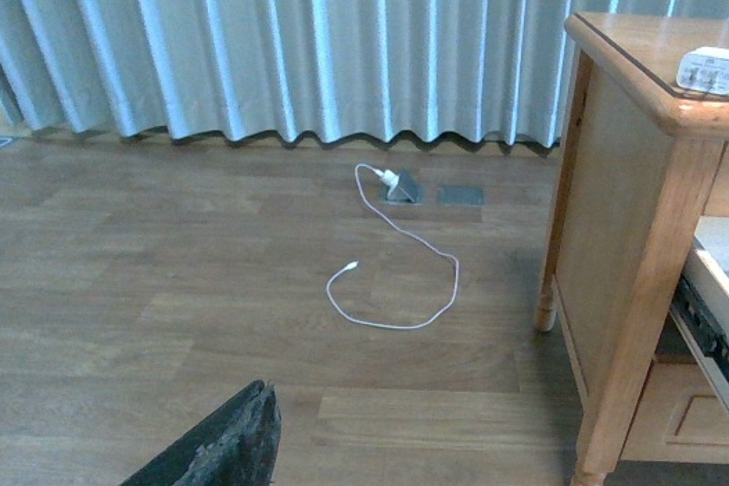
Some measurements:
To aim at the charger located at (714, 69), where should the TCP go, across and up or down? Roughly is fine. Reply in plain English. The offset is 177 millimetres right and 12 millimetres up.
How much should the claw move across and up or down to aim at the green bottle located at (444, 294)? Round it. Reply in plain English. I don't see any green bottle in this image.
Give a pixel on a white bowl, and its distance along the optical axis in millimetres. I don't see a white bowl.
